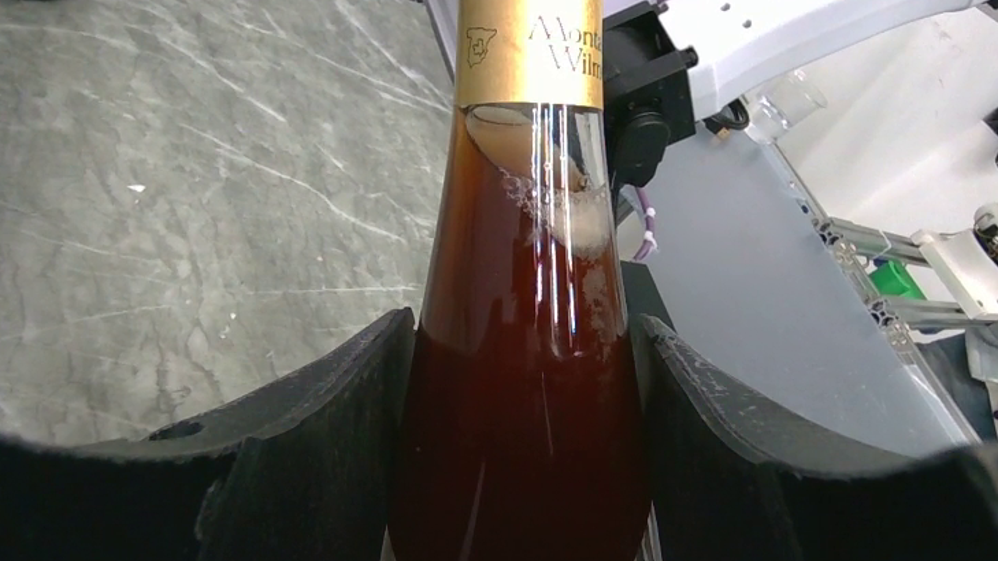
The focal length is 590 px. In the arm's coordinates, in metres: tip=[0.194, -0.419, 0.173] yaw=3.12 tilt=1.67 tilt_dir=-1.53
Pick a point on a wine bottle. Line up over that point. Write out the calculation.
Wine bottle: pixel (519, 498)
Going straight down, the gripper lands at: (346, 528)
Error right in the picture ~ -0.006 m (as if seen from straight overhead; perspective puts the point's pixel right of the landing spot)
Error up in the picture ~ -0.050 m (as if seen from straight overhead; perspective puts the point's pixel above the landing spot)
Picture right, in the arm's axes = (cos(yaw), sin(yaw)) = (cos(3.12), sin(3.12)) = (-1.000, 0.022)
Picture up, in the arm's axes = (-sin(yaw), cos(yaw)) = (-0.022, -1.000)
Move = error right * picture right + error up * picture up = -0.006 * (-1.000, 0.022) + (-0.050) * (-0.022, -1.000) = (0.007, 0.050) m
New position = tip + move = (0.194, -0.419) + (0.007, 0.050) = (0.201, -0.369) m
Distance to move = sqrt(0.007**2 + 0.050**2) = 0.050 m
Lined up before moving (within 0.02 m)? 0.050 >= 0.02, so no
